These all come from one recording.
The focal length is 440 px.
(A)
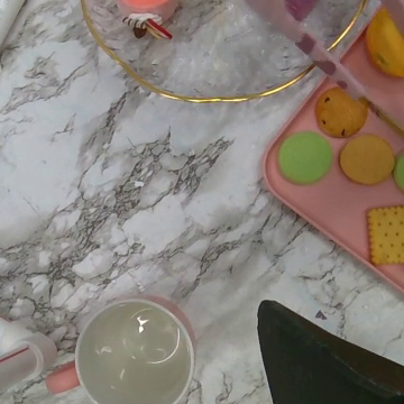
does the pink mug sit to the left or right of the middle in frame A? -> Left
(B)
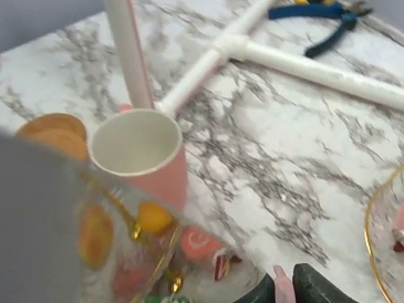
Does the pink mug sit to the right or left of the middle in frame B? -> Left
